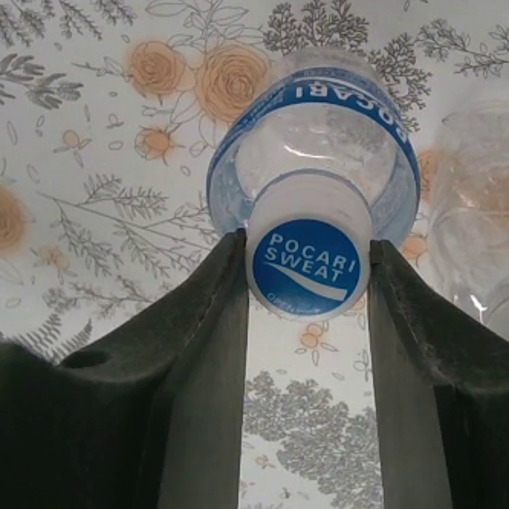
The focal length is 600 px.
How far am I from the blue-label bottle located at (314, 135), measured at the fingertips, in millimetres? 34 mm
